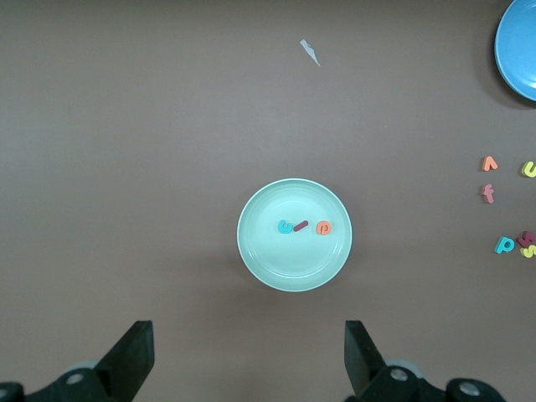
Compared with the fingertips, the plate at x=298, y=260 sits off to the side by 2.3 inches to the right.
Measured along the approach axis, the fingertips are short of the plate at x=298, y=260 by 16.2 inches.
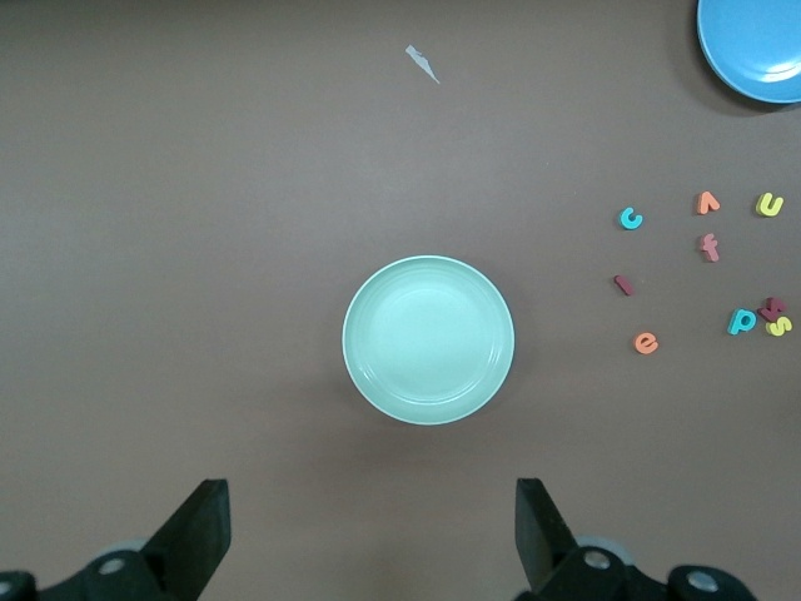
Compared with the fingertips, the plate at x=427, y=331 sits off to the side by 1.4 inches to the right.
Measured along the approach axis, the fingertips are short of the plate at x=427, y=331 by 16.3 inches.
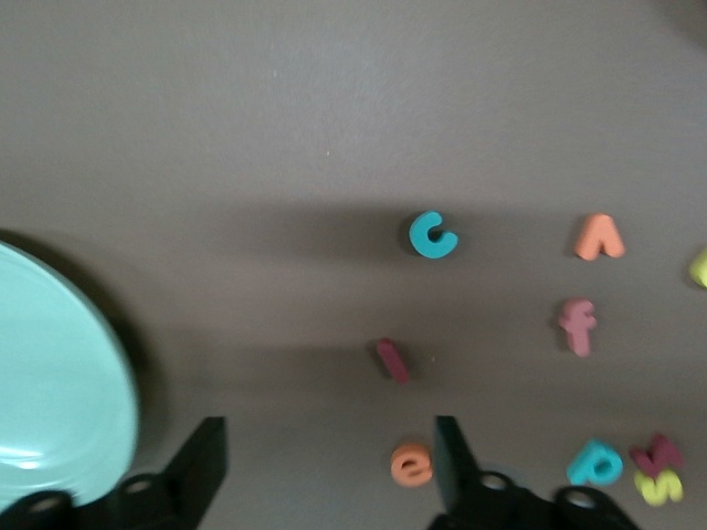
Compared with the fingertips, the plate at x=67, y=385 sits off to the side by 6.4 inches to the left.
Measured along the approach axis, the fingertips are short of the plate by 3.5 inches.
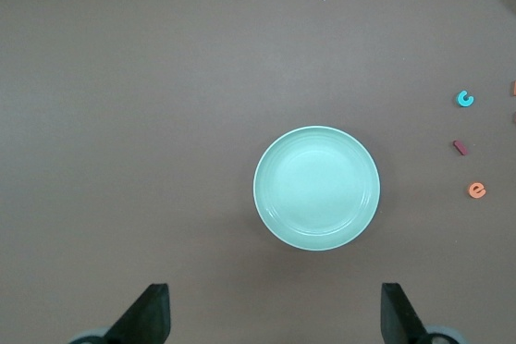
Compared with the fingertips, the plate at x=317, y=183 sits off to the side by 1.6 inches to the right.
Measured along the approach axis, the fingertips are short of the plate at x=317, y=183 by 16.3 inches.
